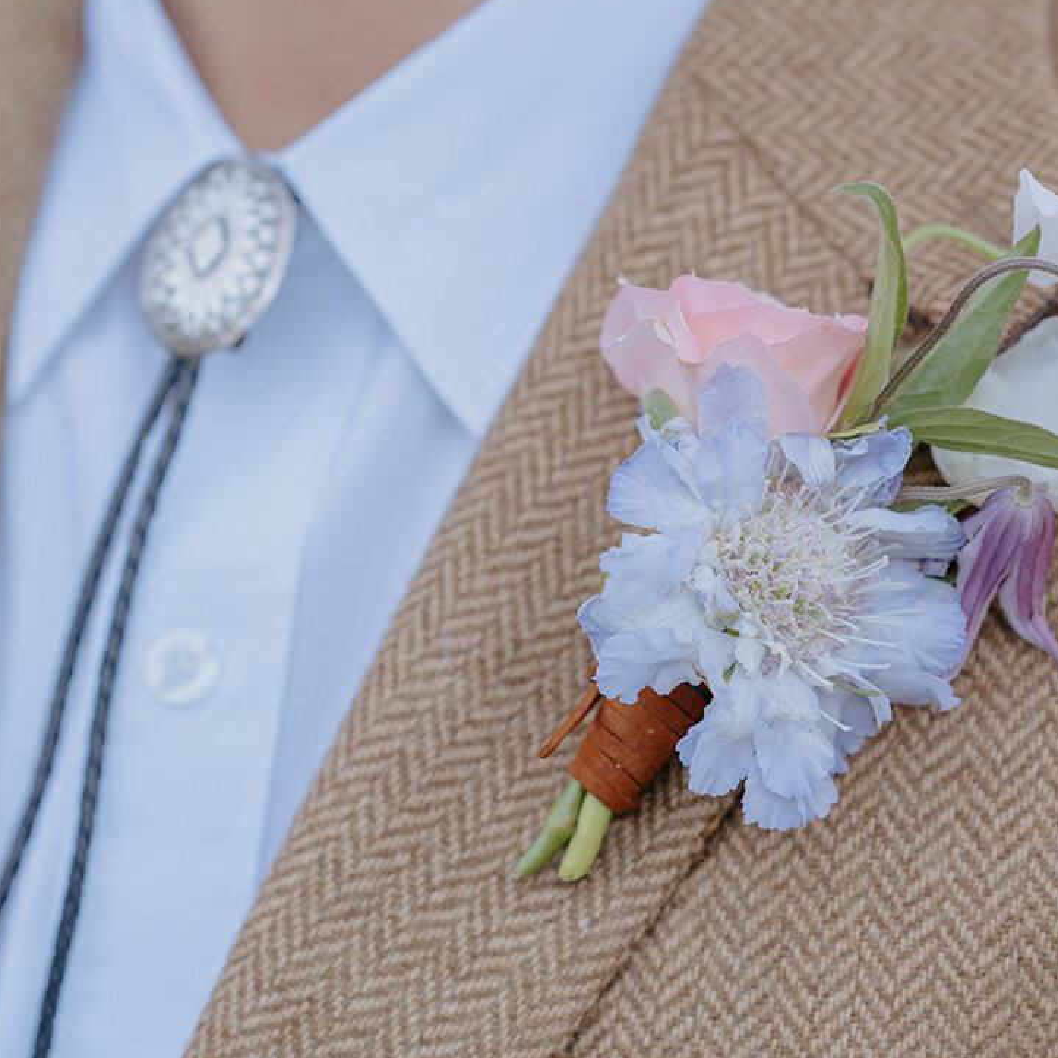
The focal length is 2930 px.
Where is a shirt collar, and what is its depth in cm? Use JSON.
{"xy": [451, 111], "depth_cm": 52.0}
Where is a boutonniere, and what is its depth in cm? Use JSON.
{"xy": [868, 490], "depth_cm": 42.4}
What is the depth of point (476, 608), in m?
0.47
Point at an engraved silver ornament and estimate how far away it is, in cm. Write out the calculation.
Pixel: (217, 256)
Opposite edges: (170, 350), (262, 166)
Span in pixels = sqrt((262 - 170)^2 + (350 - 166)^2) = 206 px
Actual span ≈ 3.7 cm
Depth = focal length * actual span / span in pixels = 2930 * 3.7 / 206 = 52.6 cm
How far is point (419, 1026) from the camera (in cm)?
44.6
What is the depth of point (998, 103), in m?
0.50
